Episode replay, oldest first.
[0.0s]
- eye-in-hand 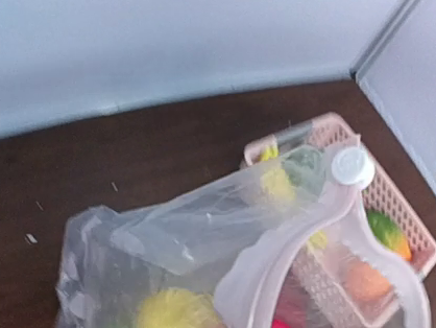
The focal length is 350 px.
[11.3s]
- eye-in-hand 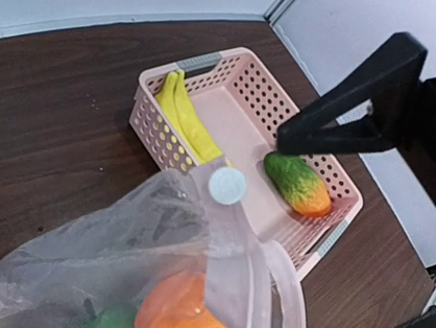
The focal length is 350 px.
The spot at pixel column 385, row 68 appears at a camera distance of 131 millimeters.
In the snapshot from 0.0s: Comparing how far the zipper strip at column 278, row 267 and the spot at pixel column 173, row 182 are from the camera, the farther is the spot at pixel column 173, row 182.
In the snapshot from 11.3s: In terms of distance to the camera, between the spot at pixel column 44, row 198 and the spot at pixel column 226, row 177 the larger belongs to the spot at pixel column 44, row 198.
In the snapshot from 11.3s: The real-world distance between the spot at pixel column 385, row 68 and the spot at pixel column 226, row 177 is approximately 80 millimeters.
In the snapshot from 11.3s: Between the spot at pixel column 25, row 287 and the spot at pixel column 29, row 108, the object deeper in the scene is the spot at pixel column 29, row 108.
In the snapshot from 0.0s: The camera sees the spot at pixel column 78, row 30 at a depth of 439 millimeters.
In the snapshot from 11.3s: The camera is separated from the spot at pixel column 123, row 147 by 432 millimeters.
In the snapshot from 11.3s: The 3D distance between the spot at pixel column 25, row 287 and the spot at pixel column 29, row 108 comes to 232 millimeters.
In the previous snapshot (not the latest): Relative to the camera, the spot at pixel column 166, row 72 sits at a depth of 584 millimeters.
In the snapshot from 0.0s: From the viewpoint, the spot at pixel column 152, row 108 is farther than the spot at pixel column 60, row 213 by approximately 141 millimeters.
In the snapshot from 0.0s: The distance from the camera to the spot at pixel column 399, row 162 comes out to 679 millimeters.
